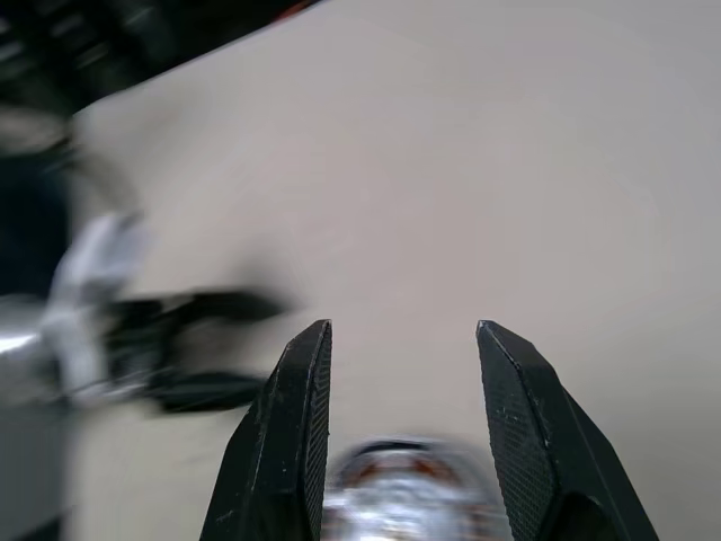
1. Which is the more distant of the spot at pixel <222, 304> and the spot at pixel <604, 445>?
the spot at pixel <222, 304>
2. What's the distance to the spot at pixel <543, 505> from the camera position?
6 cm
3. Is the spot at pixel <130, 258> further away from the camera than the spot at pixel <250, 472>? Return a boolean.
true
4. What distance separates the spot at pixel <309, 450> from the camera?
7 cm
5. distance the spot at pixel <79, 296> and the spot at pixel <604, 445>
24 cm
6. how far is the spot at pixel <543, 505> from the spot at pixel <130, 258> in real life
24 cm
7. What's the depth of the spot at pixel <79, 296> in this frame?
22 cm
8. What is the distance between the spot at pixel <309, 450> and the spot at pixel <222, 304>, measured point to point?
25 cm
